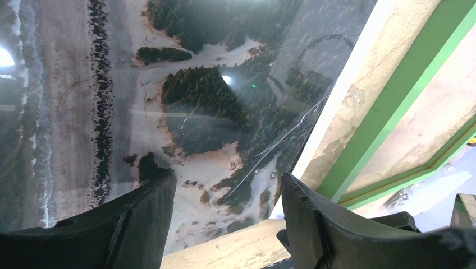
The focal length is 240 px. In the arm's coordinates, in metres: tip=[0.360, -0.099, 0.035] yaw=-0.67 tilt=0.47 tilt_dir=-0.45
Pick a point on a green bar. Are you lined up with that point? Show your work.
Green bar: at (450, 22)
Spot straight below the gripper: (219, 159)
Gap right in the image ≈ 0.164 m
Gap up in the image ≈ 0.069 m
Image right, in the arm's axes = (cos(yaw), sin(yaw)) = (cos(-0.67), sin(-0.67)) = (0.784, -0.621)
Image up, in the arm's axes = (-sin(yaw), cos(yaw)) = (0.621, 0.784)
Move = gap right × image right + gap up × image up = 0.164 × (0.784, -0.621) + 0.069 × (0.621, 0.784) = (0.171, -0.048) m
Goal = tip + move = (0.360, -0.099) + (0.171, -0.048) = (0.531, -0.147) m
Length of the move = √(0.171² + (-0.048)²) = 0.178 m
Lined up (within 0.02 m)? 0.178 ≥ 0.02, so no
